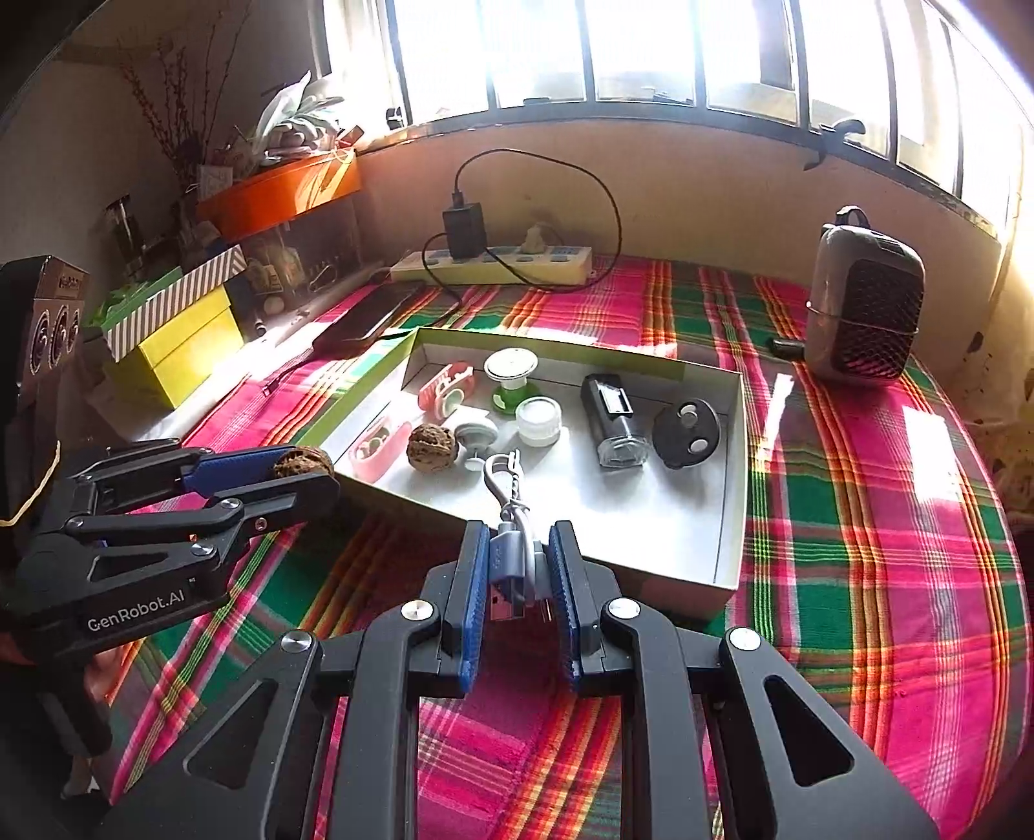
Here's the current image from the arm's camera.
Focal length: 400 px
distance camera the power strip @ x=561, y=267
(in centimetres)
It's about 40.9cm away.
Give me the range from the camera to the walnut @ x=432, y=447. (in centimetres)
Depth: 21.5cm.
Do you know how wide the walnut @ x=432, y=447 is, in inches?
I'd put it at 1.1in.
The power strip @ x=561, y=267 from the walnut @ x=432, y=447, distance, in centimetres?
Roughly 28.9cm in a straight line.
